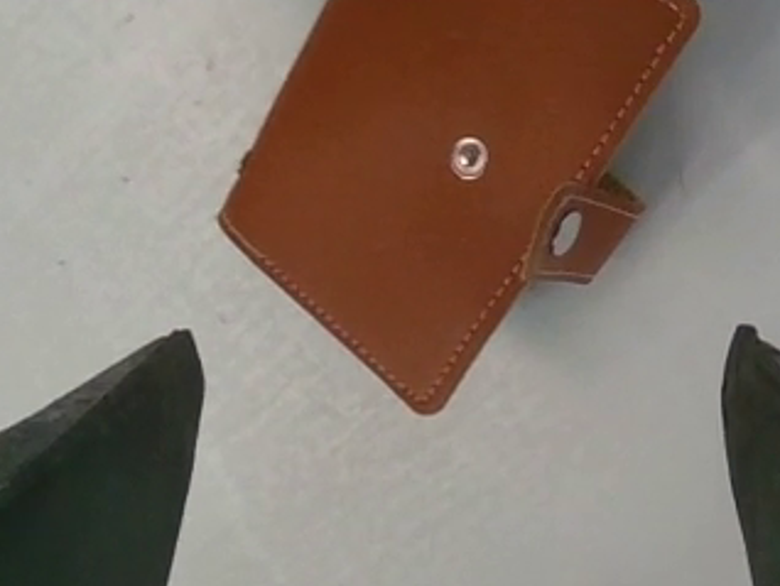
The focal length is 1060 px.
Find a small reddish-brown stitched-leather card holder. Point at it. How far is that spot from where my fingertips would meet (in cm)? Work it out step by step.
Where the fingertips would meet: at (458, 358), depth ≈ 14.9 cm
Small reddish-brown stitched-leather card holder: at (428, 194), depth ≈ 22.9 cm
Ahead = object depth − fingertip depth = 22.9 − 14.9 = 8.0 cm
Right of the fingertips ≈ -0.8 cm
Down from the fingertips ≈ -2.6 cm
Total distance = √(ahead² + right² + down²) = √(8.0² + (-0.8)² + (-2.6)²) = 8.4 cm
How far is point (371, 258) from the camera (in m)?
0.236
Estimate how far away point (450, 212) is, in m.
0.226
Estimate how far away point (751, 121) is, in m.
0.233
